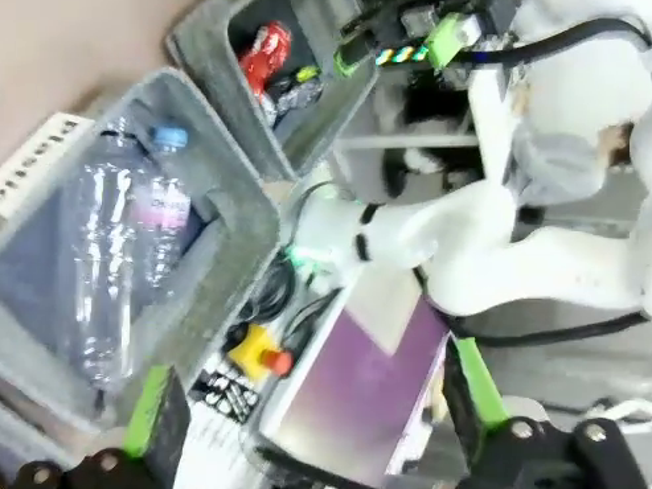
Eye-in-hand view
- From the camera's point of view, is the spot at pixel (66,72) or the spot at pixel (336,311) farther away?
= spot at pixel (336,311)
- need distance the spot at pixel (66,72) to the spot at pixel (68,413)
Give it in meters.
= 0.30
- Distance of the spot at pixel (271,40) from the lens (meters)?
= 0.54
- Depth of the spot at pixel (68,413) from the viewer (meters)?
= 0.32
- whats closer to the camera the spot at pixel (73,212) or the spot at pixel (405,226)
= spot at pixel (73,212)
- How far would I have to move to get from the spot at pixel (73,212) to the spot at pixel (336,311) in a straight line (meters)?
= 0.69
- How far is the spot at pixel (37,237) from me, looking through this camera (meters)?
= 0.37
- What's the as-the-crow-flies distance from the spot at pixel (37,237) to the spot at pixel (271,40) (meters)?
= 0.35
